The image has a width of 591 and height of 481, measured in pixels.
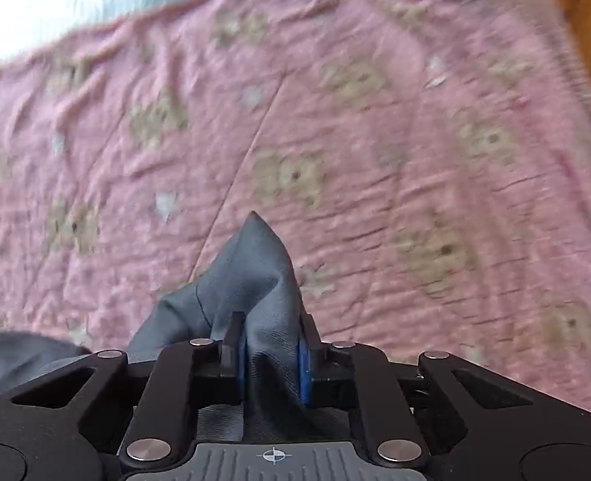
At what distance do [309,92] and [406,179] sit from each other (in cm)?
12.4

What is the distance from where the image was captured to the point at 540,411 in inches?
2.55

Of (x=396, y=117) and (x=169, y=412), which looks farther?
(x=396, y=117)

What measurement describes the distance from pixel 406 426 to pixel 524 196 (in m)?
0.333

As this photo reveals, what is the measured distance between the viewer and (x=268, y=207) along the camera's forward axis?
33.5 cm

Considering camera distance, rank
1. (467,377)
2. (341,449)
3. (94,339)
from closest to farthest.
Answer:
(341,449) < (467,377) < (94,339)

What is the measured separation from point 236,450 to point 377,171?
1.024 feet

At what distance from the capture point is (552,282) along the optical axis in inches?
12.54

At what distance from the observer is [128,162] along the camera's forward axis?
0.350 metres

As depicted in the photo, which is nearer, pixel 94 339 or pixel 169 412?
pixel 169 412

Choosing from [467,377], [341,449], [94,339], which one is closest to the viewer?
[341,449]

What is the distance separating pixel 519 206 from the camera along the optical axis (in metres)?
0.334

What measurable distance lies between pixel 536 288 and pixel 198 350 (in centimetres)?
31.9

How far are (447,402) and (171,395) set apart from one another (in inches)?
2.07

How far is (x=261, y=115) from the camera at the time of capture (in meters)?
0.372

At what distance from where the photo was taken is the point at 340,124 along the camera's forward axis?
0.368 metres

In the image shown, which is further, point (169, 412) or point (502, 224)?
point (502, 224)

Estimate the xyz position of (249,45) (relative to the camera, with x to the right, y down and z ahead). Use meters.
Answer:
(-0.045, -0.197, 0.395)

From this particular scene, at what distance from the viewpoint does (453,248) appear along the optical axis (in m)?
0.322

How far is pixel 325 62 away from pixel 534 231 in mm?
250

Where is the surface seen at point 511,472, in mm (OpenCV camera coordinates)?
(33, 35, 51)

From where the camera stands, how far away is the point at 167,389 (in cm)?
7.5

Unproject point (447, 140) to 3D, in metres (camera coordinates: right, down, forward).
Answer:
(0.137, -0.090, 0.356)
